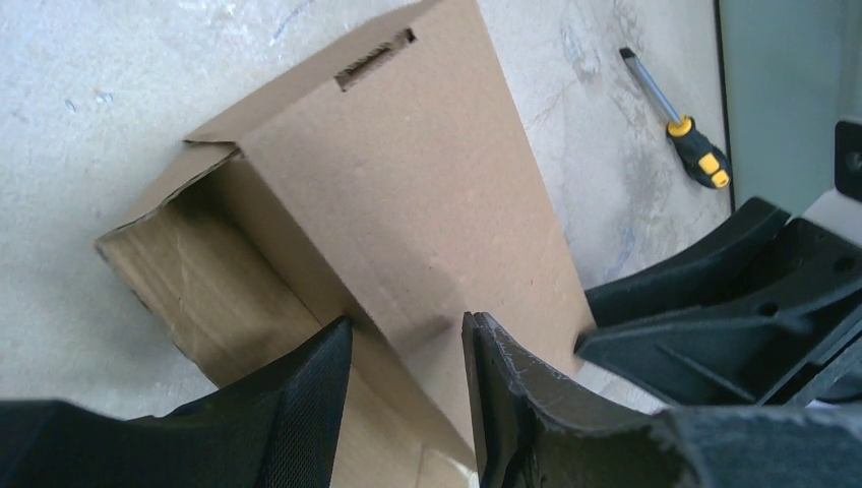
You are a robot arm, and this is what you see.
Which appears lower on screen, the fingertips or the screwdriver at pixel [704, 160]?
The fingertips.
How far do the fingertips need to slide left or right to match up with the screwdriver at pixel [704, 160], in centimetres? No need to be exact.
24 cm right.
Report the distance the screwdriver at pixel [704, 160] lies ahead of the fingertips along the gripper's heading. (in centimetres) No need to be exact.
22 cm.
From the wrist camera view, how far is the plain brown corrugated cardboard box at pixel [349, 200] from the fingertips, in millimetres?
50 mm.
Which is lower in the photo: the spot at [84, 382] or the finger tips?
The spot at [84, 382].
